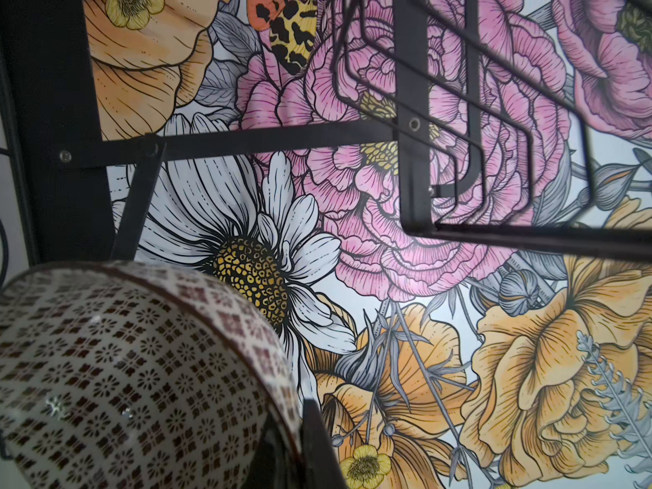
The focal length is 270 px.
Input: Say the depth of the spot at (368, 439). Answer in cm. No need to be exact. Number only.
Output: 33
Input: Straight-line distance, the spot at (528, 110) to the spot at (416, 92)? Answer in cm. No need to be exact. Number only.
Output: 24
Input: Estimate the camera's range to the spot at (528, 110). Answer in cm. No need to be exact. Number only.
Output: 33
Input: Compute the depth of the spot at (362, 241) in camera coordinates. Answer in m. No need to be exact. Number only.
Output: 0.31
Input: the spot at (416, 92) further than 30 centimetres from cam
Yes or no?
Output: no
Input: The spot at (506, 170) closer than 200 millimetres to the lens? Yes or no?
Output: no
